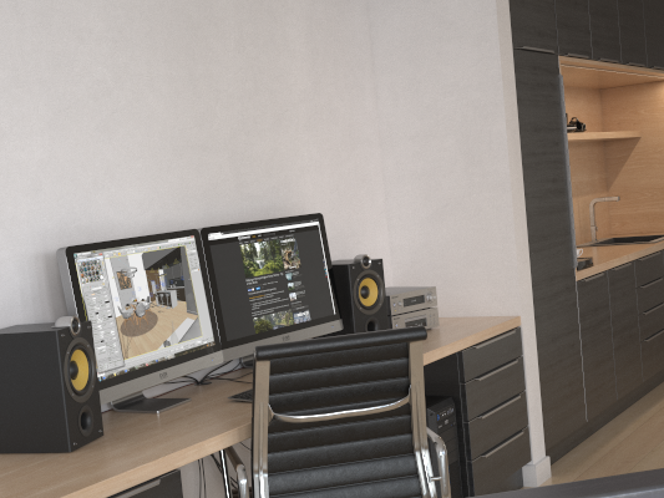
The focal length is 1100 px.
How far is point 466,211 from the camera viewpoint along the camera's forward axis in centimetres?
490

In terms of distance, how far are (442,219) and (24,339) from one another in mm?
2503

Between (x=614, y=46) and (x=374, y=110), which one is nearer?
(x=374, y=110)

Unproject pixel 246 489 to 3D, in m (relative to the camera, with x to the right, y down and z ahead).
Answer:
(-0.23, 0.64, 2.90)

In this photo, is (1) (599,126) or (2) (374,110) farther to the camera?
(1) (599,126)

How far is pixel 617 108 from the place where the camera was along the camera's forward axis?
7903mm

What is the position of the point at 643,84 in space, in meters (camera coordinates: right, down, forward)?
(2.12, -1.13, 7.80)

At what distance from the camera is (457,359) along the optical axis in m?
4.30

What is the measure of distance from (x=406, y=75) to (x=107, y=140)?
1876 mm

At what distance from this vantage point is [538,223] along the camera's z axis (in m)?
5.07

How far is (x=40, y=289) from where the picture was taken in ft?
10.5

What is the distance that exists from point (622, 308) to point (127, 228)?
3.40 meters

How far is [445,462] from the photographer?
3.04 meters

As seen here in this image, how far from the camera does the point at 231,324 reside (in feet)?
12.4

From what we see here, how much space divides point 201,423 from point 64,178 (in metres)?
0.86

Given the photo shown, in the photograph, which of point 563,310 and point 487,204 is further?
point 563,310

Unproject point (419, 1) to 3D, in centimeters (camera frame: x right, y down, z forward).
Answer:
(38, -108, 492)

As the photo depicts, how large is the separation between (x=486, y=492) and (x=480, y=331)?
64cm

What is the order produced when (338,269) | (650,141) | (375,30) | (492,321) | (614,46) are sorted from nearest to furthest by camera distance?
(338,269)
(492,321)
(375,30)
(614,46)
(650,141)

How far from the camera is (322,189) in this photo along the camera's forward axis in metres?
4.61

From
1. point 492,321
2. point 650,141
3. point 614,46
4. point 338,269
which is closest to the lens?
point 338,269

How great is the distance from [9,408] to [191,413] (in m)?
0.58

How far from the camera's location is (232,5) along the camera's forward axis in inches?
162
